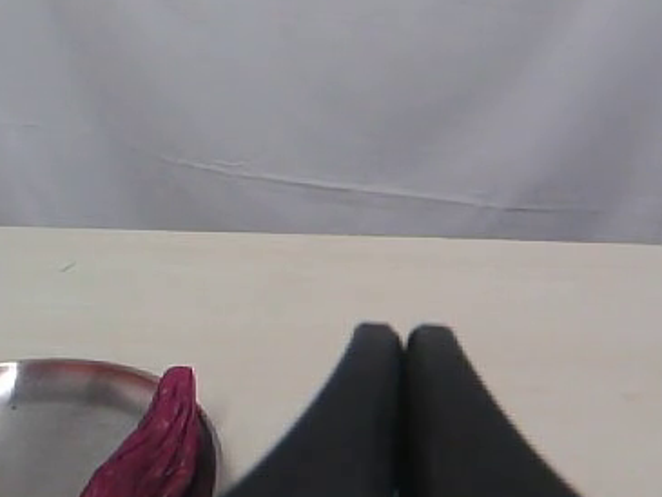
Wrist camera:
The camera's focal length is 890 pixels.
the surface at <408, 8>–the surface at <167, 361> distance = 481 mm.
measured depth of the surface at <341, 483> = 79 mm.
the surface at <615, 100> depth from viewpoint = 898 mm.
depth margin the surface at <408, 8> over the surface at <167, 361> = 313 mm.
